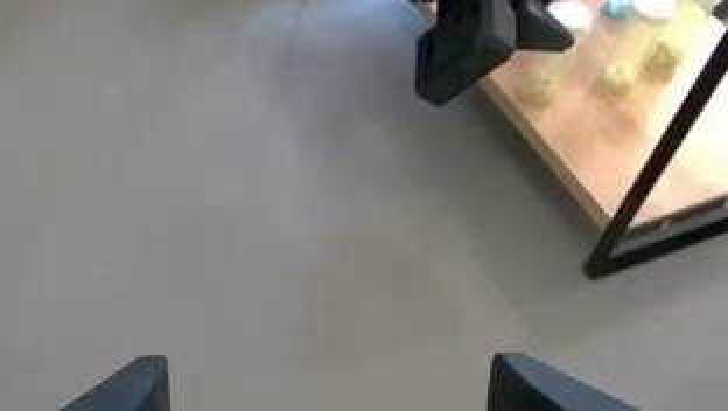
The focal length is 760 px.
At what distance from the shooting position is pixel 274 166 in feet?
1.657

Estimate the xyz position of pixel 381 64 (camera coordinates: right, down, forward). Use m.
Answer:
(0.011, -0.105, 0.591)

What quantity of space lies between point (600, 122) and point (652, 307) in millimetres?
120

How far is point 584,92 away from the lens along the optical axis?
0.523 m

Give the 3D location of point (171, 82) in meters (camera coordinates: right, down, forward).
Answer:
(-0.140, -0.088, 0.546)

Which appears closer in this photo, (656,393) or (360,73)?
(656,393)

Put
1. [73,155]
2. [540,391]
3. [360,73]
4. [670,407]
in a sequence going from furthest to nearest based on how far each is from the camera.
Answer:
[360,73] → [73,155] → [670,407] → [540,391]

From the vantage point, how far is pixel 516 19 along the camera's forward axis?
41.7cm

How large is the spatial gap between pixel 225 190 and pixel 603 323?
0.794ft

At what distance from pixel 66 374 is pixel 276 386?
112 millimetres

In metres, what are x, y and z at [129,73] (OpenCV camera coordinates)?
(-0.170, -0.095, 0.546)

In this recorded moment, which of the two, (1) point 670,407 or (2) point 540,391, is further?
(1) point 670,407

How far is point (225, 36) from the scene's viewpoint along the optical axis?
23.14 inches

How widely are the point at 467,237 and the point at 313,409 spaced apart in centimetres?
15.6

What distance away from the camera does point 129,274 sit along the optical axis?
43.3 centimetres

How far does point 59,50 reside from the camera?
553 millimetres

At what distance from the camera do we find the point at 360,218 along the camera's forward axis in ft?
1.593

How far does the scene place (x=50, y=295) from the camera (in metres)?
0.416

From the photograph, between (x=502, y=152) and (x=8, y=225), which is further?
(x=502, y=152)

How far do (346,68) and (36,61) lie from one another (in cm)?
22.8

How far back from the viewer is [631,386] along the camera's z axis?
1.410ft

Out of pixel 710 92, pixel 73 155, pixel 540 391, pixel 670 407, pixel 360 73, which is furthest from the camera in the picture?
pixel 360 73

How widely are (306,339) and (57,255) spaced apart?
6.18 inches
